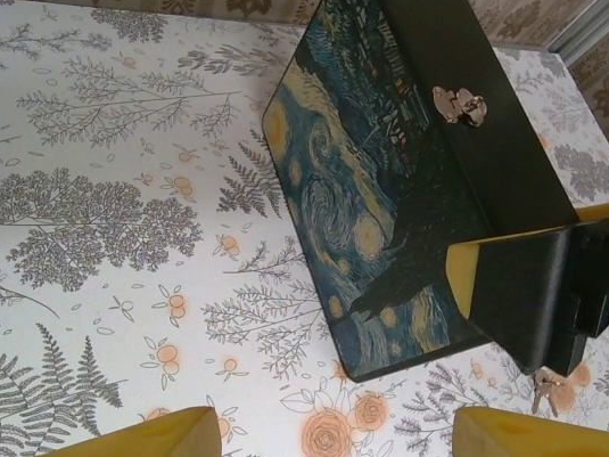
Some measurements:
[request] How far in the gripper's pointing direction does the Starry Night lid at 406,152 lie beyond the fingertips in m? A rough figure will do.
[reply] It's 0.19 metres.
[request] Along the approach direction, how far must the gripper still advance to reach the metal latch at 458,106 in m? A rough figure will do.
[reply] That'd be 0.18 metres.
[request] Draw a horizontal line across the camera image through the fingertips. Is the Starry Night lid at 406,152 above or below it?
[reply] The Starry Night lid at 406,152 appears above the fingertips in the camera image.
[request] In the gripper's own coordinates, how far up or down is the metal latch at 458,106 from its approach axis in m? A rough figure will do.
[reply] Should be 0.04 metres up.
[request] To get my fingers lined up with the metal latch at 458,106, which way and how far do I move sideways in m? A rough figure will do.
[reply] Just about 0.06 metres to the right.
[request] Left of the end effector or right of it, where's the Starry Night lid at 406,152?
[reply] Right.
